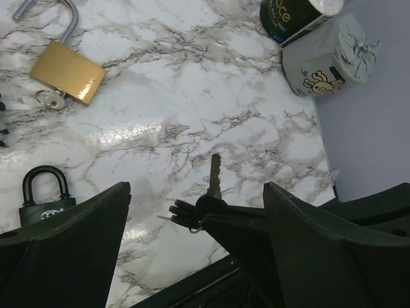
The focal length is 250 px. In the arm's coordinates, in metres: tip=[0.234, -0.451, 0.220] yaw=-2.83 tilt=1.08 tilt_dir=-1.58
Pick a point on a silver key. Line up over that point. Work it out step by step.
Silver key: pixel (50, 99)
Where the gripper would land: (122, 187)
Offset right in the image ≈ -0.087 m
Offset up in the image ≈ 0.099 m
Image right, in the arm's axes = (cos(yaw), sin(yaw)) = (cos(-2.83), sin(-2.83)) = (-0.952, -0.307)
Image up, in the arm's axes = (-sin(yaw), cos(yaw)) = (0.307, -0.952)
Move = offset right × image right + offset up × image up = -0.087 × (-0.952, -0.307) + 0.099 × (0.307, -0.952) = (0.113, -0.068) m
New position = tip + move = (0.234, -0.451) + (0.113, -0.068) = (0.347, -0.519) m
Distance to move = √(0.113² + (-0.068)²) = 0.132 m
Already lined up (within 0.02 m)? 0.132 ≥ 0.02, so no
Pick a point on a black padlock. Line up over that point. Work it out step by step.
Black padlock: pixel (41, 199)
Where the gripper would land: (122, 187)
Offset right in the image ≈ -0.088 m
Offset up in the image ≈ -0.014 m
Image right, in the arm's axes = (cos(yaw), sin(yaw)) = (cos(-2.83), sin(-2.83)) = (-0.952, -0.307)
Image up, in the arm's axes = (-sin(yaw), cos(yaw)) = (0.307, -0.952)
Move = offset right × image right + offset up × image up = -0.088 × (-0.952, -0.307) + (-0.014) × (0.307, -0.952) = (0.079, 0.040) m
New position = tip + move = (0.234, -0.451) + (0.079, 0.040) = (0.313, -0.411) m
Distance to move = √(0.079² + 0.040²) = 0.089 m
Already lined up (within 0.02 m)? 0.089 ≥ 0.02, so no
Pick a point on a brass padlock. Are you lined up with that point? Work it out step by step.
Brass padlock: pixel (67, 72)
Where the gripper would land: (122, 187)
Offset right in the image ≈ -0.071 m
Offset up in the image ≈ 0.132 m
Image right, in the arm's axes = (cos(yaw), sin(yaw)) = (cos(-2.83), sin(-2.83)) = (-0.952, -0.307)
Image up, in the arm's axes = (-sin(yaw), cos(yaw)) = (0.307, -0.952)
Move = offset right × image right + offset up × image up = -0.071 × (-0.952, -0.307) + 0.132 × (0.307, -0.952) = (0.108, -0.104) m
New position = tip + move = (0.234, -0.451) + (0.108, -0.104) = (0.342, -0.555) m
Distance to move = √(0.108² + (-0.104)²) = 0.150 m
Lined up (within 0.02 m)? 0.150 ≥ 0.02, so no
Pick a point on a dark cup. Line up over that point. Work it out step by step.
Dark cup: pixel (292, 16)
Where the gripper would land: (122, 187)
Offset right in the image ≈ 0.249 m
Offset up in the image ≈ 0.282 m
Image right, in the arm's axes = (cos(yaw), sin(yaw)) = (cos(-2.83), sin(-2.83)) = (-0.952, -0.307)
Image up, in the arm's axes = (-sin(yaw), cos(yaw)) = (0.307, -0.952)
Move = offset right × image right + offset up × image up = 0.249 × (-0.952, -0.307) + 0.282 × (0.307, -0.952) = (-0.150, -0.345) m
New position = tip + move = (0.234, -0.451) + (-0.150, -0.345) = (0.084, -0.796) m
Distance to move = √((-0.150)² + (-0.345)²) = 0.376 m
Already lined up (within 0.02 m)? 0.376 ≥ 0.02, so no
